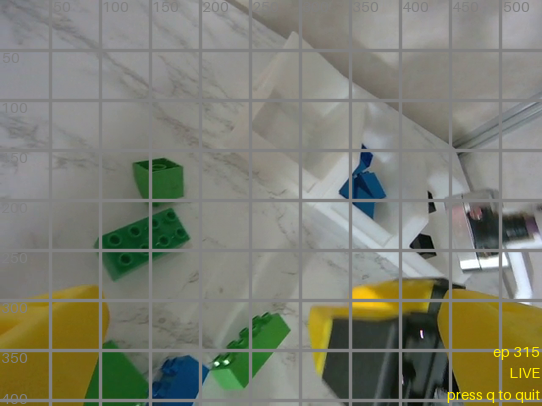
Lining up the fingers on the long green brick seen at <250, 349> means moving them 18 mm left and 149 mm down.
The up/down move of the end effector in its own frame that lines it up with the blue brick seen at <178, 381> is 134 mm down.
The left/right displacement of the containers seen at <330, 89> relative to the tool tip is 74 mm right.
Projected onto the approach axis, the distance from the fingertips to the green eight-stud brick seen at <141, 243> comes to 132 mm.
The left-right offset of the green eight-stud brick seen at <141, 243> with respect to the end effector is 100 mm left.
